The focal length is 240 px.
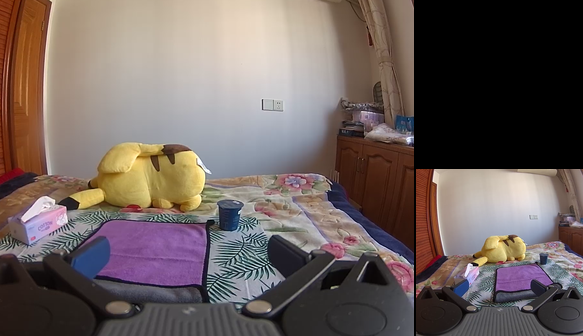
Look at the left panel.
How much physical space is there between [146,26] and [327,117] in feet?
5.219

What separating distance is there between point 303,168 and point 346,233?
1288mm

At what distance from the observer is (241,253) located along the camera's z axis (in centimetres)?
48.0

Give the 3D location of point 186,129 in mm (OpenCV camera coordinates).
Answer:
(-151, -292, 1770)

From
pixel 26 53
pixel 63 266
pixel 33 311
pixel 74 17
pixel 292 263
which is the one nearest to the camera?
pixel 33 311

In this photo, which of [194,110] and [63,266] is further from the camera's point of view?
[194,110]

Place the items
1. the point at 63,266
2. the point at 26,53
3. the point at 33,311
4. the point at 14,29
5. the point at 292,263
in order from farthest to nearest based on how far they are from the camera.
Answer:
the point at 26,53, the point at 14,29, the point at 292,263, the point at 63,266, the point at 33,311

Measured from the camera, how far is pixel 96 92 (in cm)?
170.6

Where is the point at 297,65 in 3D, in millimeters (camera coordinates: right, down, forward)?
(716, -806, 1667)

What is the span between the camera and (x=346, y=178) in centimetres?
160.4

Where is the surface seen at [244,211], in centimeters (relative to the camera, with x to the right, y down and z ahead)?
(12.4, 14.0, 77.1)

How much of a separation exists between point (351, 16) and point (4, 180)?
2.732 m

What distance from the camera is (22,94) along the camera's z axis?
1.386m

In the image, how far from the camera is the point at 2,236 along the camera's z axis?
0.455 m

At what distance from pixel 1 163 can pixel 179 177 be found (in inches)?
32.42

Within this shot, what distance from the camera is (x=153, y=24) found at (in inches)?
63.27

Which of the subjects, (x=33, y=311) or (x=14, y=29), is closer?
(x=33, y=311)

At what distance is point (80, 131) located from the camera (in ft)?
5.799

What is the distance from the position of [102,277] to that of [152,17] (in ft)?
6.190

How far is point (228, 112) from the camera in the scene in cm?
174.5

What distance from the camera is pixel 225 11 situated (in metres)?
1.589

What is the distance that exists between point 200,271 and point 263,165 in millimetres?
1493
